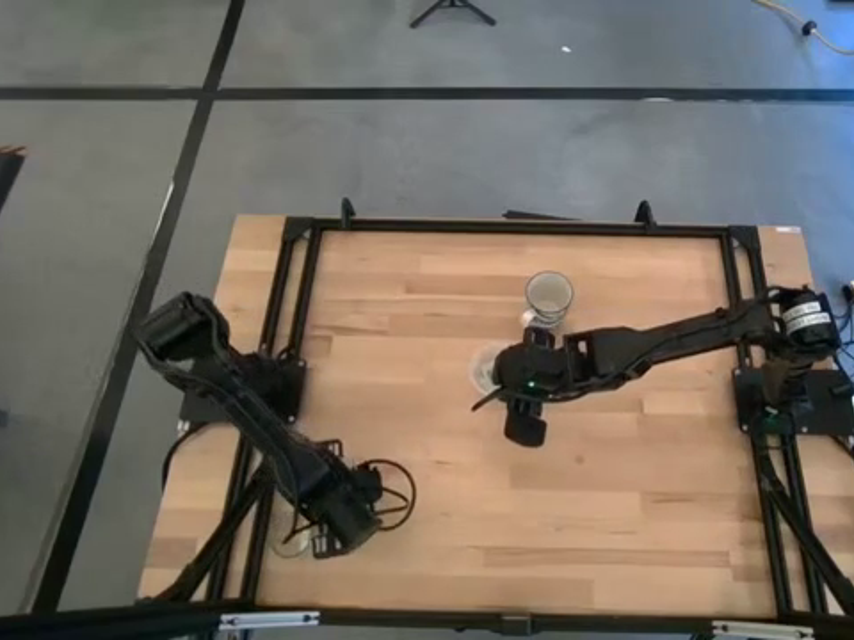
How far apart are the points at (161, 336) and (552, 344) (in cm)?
54.2
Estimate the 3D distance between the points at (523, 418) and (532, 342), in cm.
12.3
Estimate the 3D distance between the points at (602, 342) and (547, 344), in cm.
17.2
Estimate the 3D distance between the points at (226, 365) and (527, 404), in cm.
42.6
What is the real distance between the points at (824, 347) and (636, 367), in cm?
22.3
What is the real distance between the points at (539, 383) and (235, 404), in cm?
37.6
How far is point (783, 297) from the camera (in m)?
0.719
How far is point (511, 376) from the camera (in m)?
0.771
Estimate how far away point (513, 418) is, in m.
0.848
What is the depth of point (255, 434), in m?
0.692
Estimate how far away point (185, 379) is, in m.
0.648
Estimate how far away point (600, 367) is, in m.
0.740
